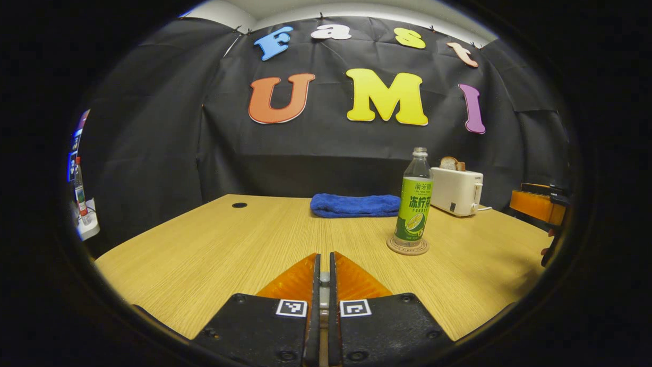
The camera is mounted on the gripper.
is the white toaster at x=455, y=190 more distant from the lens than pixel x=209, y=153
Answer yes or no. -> no
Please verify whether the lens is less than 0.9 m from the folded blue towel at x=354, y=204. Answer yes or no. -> yes
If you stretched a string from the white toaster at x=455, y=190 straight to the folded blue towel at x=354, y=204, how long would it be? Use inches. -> 12.8 in
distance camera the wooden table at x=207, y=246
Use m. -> 0.246 m
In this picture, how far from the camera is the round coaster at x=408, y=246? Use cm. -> 27.6 cm
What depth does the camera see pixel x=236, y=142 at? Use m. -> 0.659 m
